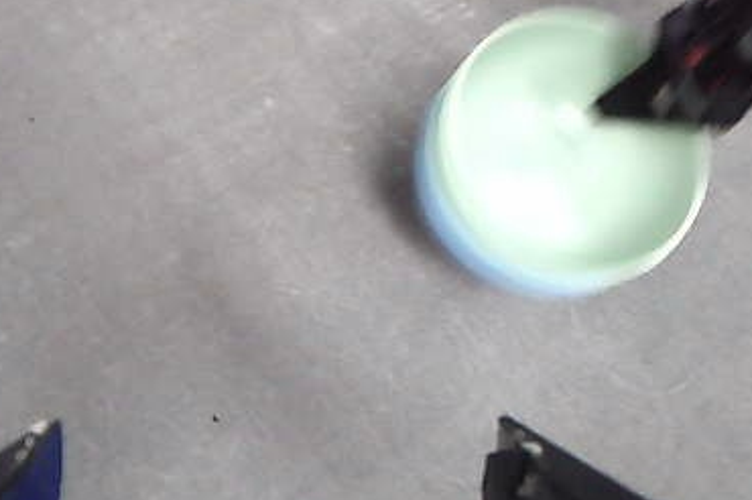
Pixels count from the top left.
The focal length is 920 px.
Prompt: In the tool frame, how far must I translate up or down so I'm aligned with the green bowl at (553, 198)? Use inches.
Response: Shift 2.8 inches down.

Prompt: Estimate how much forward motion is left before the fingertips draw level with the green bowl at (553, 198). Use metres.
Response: Roughly 0.376 metres ahead of the tips.

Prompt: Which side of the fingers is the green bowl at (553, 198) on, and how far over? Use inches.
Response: 6.0 inches to the right, approximately.

